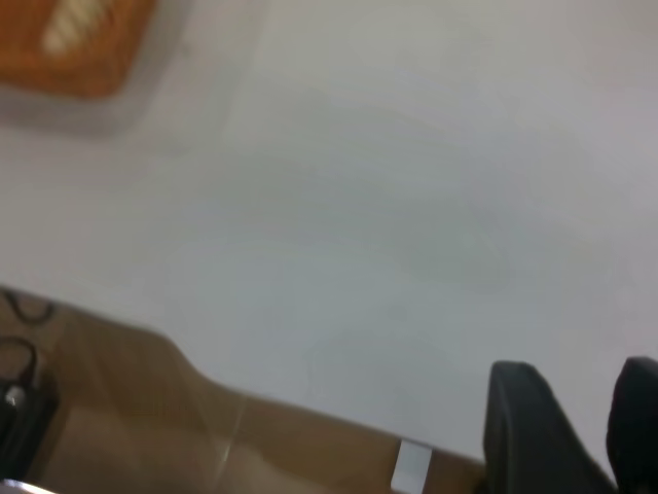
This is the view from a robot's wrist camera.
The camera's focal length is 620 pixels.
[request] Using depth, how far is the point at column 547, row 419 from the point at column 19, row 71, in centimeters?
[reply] about 45.3 cm
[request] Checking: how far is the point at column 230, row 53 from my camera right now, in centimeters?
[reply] about 55.4 cm
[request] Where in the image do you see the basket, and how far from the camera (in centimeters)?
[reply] column 62, row 72, 44.2 cm
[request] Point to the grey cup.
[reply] no grey cup in this image
